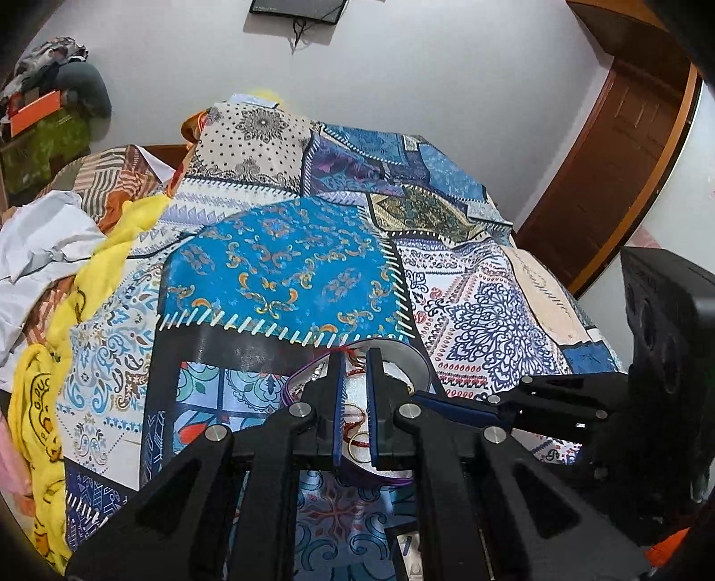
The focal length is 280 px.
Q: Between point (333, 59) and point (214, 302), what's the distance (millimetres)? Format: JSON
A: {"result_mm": 1337}
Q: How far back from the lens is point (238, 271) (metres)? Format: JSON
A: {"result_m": 0.205}
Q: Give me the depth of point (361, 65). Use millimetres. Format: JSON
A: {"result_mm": 1005}
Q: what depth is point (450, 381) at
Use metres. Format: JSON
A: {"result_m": 0.202}
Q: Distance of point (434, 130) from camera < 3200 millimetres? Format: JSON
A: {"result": true}
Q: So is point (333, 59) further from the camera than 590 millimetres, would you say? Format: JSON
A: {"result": true}
